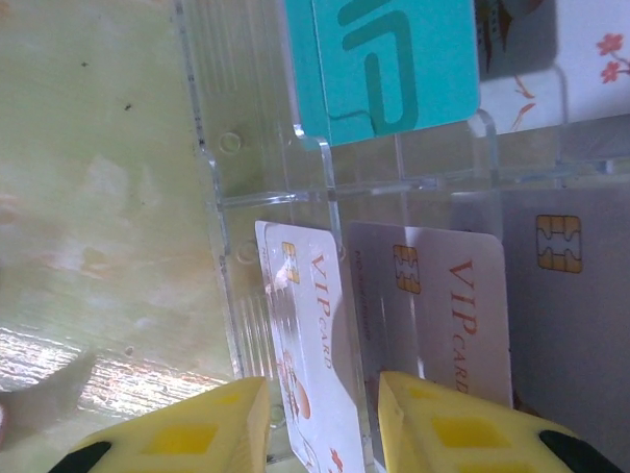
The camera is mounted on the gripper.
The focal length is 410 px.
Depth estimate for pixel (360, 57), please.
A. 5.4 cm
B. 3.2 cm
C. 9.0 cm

C.

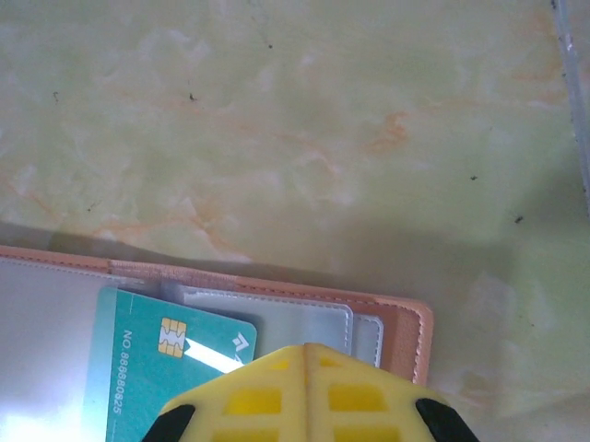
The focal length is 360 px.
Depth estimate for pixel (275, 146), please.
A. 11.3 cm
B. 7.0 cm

A.

